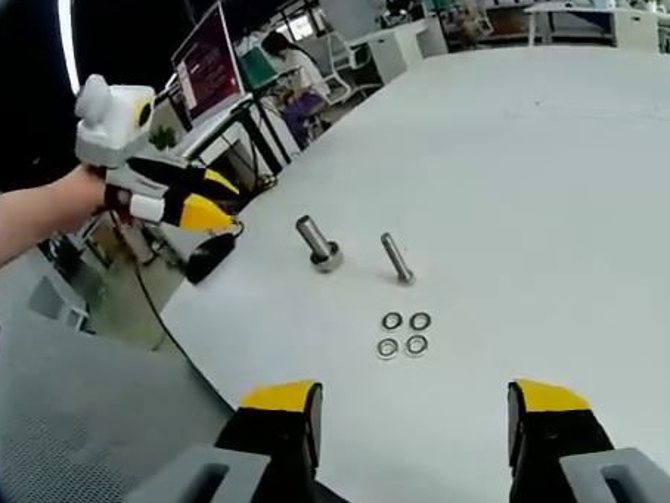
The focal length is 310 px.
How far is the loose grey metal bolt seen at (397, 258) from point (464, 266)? Around 2.5 inches.
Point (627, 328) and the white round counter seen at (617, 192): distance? Around 6.6 inches.
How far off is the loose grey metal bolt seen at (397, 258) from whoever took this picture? Around 10.7 inches.
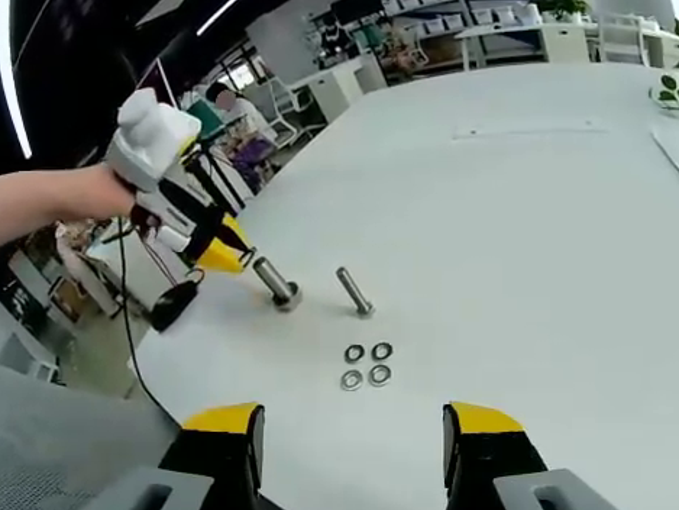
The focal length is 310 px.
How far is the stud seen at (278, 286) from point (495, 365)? Around 9.3 inches.
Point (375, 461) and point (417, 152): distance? Around 18.7 inches.
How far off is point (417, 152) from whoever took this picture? Around 19.9 inches.
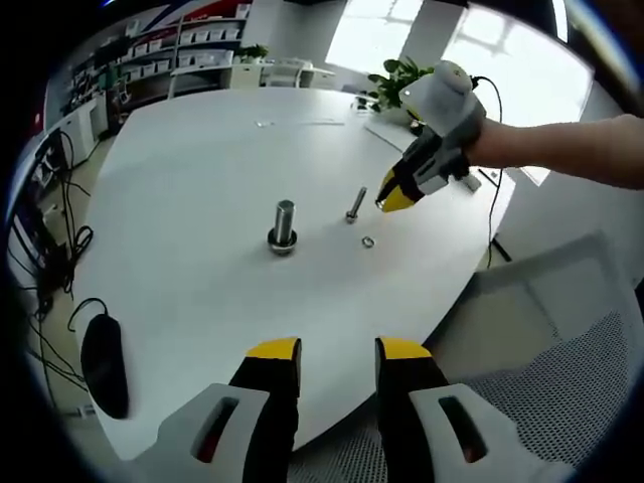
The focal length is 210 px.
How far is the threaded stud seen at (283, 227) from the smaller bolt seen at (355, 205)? Around 4.9 inches.
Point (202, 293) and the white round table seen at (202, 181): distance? Around 8.1 inches.
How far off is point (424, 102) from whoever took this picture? Around 6.1 inches.
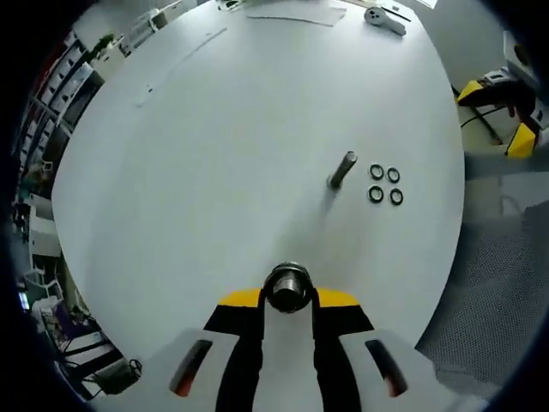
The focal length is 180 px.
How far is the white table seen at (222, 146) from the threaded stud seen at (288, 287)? Around 6.7 inches.
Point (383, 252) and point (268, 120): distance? Around 7.9 inches.
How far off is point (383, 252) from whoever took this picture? Around 6.6 inches.
